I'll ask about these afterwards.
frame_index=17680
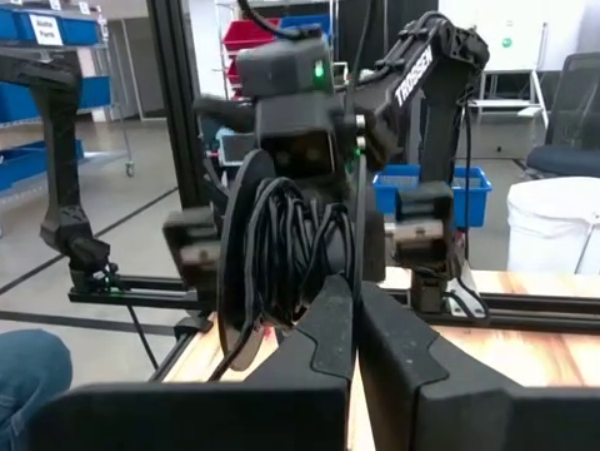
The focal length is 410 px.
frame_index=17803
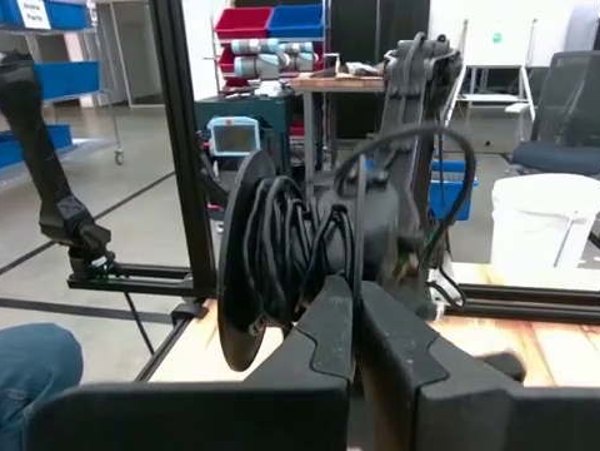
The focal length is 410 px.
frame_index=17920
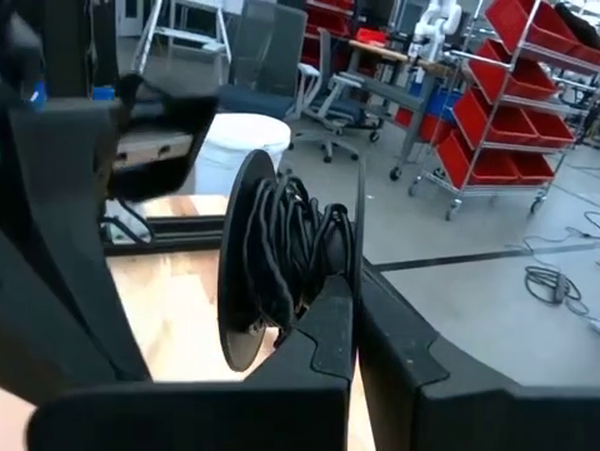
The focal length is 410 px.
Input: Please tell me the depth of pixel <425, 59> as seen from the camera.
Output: about 3.12 m
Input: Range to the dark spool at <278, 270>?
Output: about 0.12 m
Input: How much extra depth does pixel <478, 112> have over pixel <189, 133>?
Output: about 2.59 m
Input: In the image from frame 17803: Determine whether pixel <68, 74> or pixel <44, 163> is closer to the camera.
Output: pixel <44, 163>
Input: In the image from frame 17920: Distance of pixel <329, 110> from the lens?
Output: about 3.52 m
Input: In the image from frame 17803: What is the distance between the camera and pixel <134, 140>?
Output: about 5.19 m
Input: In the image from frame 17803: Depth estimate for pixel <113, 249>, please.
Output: about 2.58 m
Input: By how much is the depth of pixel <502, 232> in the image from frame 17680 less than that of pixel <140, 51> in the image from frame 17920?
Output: 1.81 m
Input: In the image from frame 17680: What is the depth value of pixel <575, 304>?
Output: about 0.60 m
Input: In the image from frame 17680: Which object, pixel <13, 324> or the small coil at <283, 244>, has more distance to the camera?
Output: pixel <13, 324>
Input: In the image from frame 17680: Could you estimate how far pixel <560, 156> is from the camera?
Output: about 2.27 m
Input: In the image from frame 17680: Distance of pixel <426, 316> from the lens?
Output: about 0.62 m
